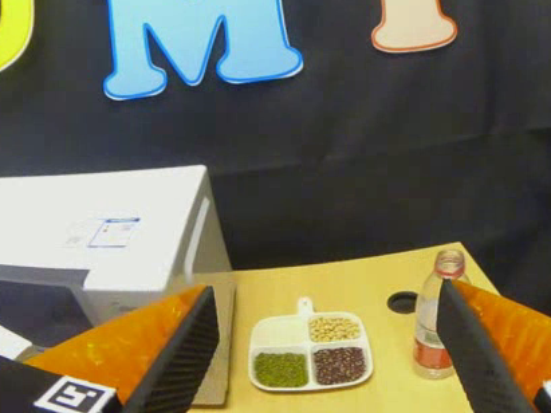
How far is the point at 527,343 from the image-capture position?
0.101m

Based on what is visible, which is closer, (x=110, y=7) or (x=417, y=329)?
(x=417, y=329)

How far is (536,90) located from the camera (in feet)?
2.167

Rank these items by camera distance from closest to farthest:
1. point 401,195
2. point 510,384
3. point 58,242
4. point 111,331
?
point 510,384
point 111,331
point 58,242
point 401,195

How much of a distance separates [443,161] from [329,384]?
512 mm

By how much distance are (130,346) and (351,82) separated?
26.37 inches

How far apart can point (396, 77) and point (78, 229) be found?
22.70 inches

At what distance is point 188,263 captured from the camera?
44.4cm

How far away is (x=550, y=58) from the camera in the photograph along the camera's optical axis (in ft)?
2.035

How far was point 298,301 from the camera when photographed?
2.156ft

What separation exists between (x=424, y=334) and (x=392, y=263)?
282mm

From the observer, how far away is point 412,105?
2.342 ft

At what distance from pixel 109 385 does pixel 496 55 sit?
2.683 feet

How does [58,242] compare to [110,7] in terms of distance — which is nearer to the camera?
[58,242]

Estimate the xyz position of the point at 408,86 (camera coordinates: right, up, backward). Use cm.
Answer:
(23.5, 23.6, -69.7)

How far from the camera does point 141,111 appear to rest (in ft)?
2.274

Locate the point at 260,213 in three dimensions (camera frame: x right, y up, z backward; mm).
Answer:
(-27, -16, -795)

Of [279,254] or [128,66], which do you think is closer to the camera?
[128,66]

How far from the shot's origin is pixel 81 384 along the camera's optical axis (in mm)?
86

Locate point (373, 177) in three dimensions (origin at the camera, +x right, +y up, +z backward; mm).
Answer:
(181, 58, -773)

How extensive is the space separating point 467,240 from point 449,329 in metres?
0.763

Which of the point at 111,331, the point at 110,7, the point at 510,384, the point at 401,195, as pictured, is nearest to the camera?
the point at 510,384

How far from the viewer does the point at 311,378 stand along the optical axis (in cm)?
51.2
